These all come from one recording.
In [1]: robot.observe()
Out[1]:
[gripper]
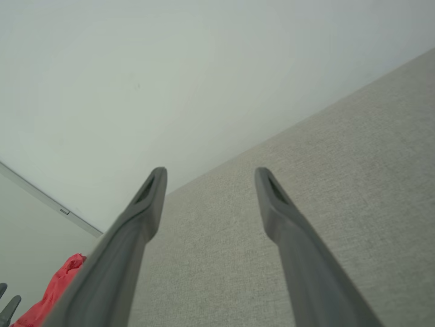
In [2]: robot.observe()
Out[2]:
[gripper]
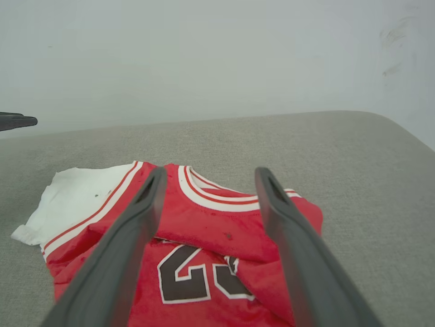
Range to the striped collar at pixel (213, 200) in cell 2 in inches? 9.5 in
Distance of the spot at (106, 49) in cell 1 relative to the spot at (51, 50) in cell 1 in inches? 6.3 in
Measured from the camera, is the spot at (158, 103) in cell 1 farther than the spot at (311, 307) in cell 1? yep
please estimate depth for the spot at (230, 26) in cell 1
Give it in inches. 19.0 in
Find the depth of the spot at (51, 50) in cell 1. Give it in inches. 21.6 in
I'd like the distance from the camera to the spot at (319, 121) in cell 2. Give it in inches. 16.8 in
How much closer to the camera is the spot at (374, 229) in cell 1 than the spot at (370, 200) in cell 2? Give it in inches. 2.6 in
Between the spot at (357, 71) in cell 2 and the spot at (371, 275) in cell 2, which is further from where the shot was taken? the spot at (357, 71) in cell 2
